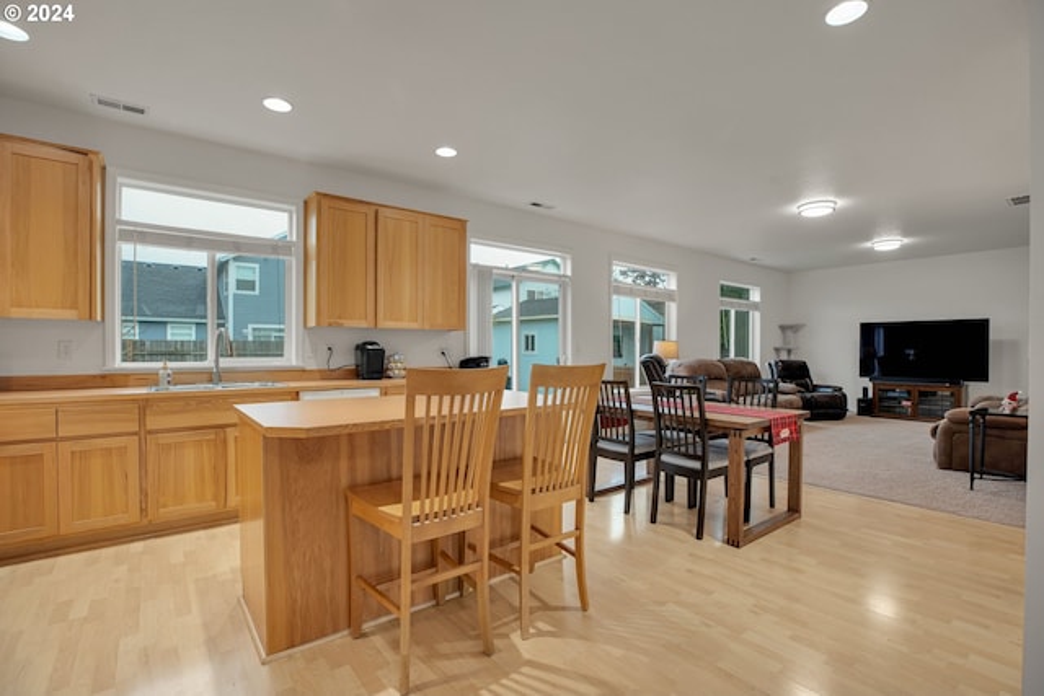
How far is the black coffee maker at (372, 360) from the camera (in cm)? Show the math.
Edge pixels: (370, 340), (370, 379)
True size ≈ 33.6 cm
Apparent size = 379 - 340 = 39 px
Focal length ≈ 510 px
Distance from the camera = focal length * true size / apparent size = 510 * 33.6 / 39 = 439.4 cm
